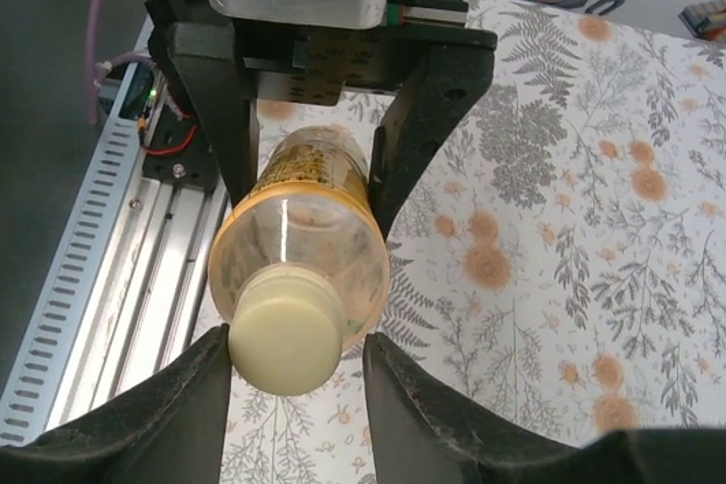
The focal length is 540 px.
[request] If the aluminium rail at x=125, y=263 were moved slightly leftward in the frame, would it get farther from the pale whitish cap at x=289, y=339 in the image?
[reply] Yes
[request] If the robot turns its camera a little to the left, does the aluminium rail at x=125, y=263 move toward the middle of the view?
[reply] Yes
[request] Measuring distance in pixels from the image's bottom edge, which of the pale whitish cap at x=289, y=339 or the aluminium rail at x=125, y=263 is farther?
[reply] The aluminium rail
